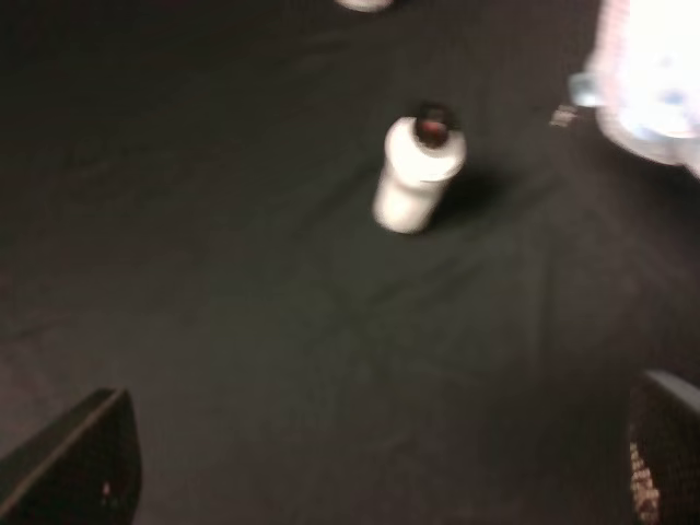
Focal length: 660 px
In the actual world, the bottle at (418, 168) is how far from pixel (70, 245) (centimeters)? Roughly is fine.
It's about 27 centimeters.

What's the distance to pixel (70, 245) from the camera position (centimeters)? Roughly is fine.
Close to 49 centimeters.

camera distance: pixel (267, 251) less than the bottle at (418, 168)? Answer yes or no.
no

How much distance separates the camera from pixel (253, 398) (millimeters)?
Roughly 470 millimeters.

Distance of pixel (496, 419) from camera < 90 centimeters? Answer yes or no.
yes

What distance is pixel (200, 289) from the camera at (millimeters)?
Around 486 millimeters.

